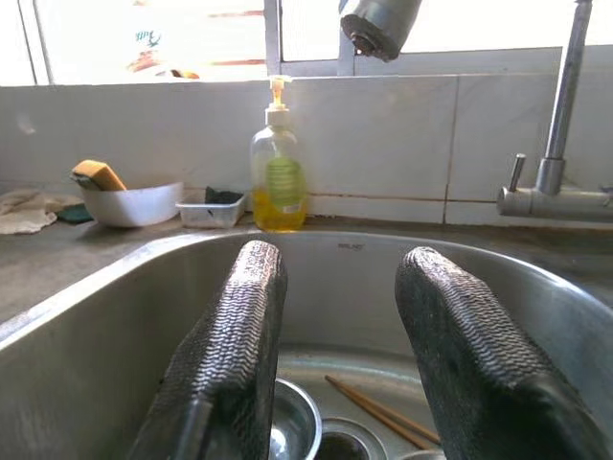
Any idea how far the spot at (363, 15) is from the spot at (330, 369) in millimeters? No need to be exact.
419
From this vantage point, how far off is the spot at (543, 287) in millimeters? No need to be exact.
370
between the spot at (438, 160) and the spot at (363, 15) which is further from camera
spot at (438, 160)
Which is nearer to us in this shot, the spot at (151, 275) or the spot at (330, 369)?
spot at (151, 275)
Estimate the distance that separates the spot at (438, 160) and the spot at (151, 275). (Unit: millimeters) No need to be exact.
365
